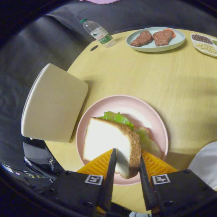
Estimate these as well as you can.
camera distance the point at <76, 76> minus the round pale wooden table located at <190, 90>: 288 mm
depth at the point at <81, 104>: 302 mm
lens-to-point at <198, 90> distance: 128 mm
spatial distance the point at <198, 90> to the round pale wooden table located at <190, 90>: 19 mm
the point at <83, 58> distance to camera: 489 mm
